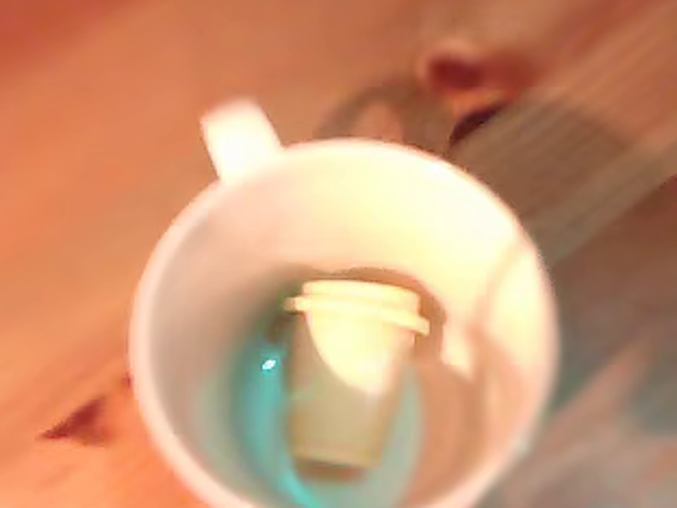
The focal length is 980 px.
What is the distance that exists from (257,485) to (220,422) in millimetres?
18

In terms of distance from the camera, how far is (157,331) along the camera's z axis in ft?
0.639

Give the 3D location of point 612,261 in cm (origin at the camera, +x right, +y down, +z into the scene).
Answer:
(7.7, 0.2, 27.4)

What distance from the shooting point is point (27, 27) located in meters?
0.308

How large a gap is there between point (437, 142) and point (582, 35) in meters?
0.057

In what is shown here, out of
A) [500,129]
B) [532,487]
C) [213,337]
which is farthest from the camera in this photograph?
[500,129]

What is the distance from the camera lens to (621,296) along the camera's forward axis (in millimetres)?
271

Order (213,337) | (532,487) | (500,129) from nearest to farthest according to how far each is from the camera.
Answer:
(213,337) → (532,487) → (500,129)

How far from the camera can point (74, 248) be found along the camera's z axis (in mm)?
282

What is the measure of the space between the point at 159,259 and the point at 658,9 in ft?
0.607

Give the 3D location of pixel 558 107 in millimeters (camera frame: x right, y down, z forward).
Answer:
(65, -43, 292)

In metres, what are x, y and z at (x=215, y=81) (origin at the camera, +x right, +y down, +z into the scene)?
(-0.036, -0.051, 0.299)

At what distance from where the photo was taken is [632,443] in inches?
10.09

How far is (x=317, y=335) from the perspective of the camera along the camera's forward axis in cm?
24.0

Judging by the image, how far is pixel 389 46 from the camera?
301mm

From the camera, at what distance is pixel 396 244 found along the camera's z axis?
9.06 inches

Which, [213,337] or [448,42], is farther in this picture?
[448,42]

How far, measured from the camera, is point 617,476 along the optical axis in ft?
0.831

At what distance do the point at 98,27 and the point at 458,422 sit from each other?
16.2cm

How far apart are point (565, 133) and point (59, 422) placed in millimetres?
164

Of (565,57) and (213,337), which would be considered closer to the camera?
(213,337)

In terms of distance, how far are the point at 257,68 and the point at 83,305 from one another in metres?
0.087
